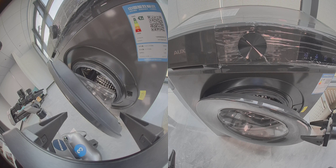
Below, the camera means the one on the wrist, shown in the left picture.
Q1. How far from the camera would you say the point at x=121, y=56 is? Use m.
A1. 0.101 m

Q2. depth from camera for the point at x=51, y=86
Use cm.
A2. 350.0 cm

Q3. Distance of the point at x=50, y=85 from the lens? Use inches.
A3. 132.0 in

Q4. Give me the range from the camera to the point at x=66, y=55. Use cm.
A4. 24.8 cm

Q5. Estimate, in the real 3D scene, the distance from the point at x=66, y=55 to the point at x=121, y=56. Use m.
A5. 0.235 m

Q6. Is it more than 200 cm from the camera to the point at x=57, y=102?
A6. no

